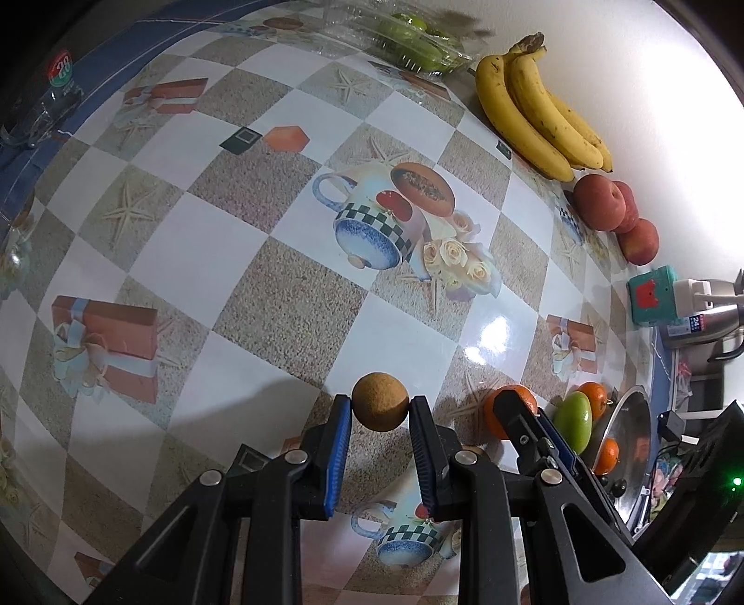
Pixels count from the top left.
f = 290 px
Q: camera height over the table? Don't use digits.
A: One hundred forty-nine millimetres
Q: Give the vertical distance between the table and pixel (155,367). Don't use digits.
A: Zero millimetres
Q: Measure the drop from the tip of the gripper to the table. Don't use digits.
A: Twenty-two millimetres
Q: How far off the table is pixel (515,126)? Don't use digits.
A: Twenty-three millimetres
